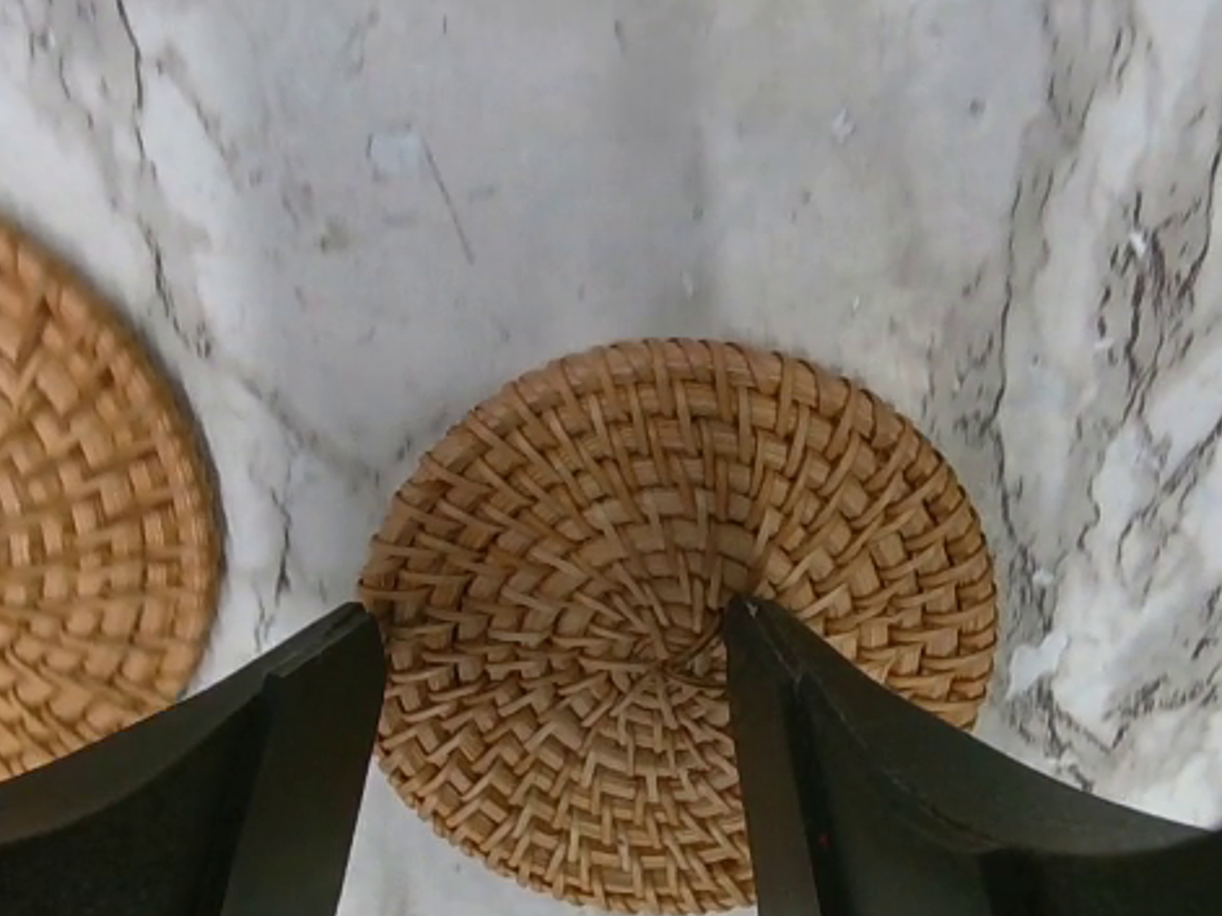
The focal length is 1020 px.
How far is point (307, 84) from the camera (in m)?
0.131
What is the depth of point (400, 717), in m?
0.155
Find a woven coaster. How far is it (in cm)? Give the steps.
Position in the image: (566, 548)
Edge pixels: (418, 811), (906, 420)
Apparent span = sqrt((906 - 418)^2 + (811 - 420)^2) = 625 px
Physical span ≈ 9.5 cm
Distance from the camera = focal length * physical span / apparent span = 1020 * 9.5 / 625 = 15.5 cm
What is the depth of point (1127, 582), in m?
0.156
